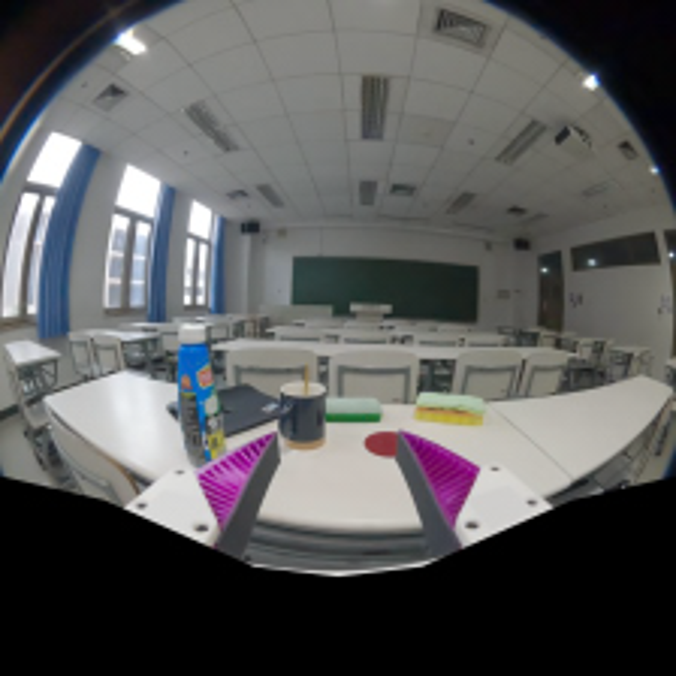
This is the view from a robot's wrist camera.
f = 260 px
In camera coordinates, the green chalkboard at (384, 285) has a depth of five hundred eighty-nine centimetres.
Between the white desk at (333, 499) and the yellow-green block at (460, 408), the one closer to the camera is the white desk.
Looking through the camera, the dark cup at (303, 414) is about forty centimetres away.
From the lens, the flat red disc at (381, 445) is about forty-three centimetres away.
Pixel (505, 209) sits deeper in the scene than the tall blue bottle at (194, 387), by three hundred seventy-nine centimetres.
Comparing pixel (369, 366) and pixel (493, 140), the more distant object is pixel (493, 140).
